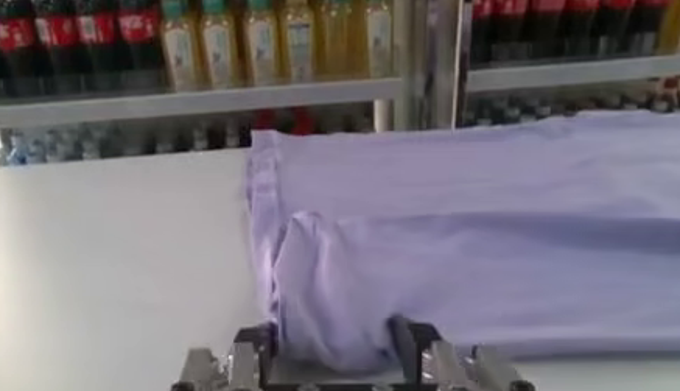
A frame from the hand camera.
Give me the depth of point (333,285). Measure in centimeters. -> roughly 24.9 cm
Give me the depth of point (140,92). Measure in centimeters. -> roughly 91.6 cm
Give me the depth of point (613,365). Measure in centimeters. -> roughly 21.9 cm
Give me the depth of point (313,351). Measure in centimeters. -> roughly 24.2 cm
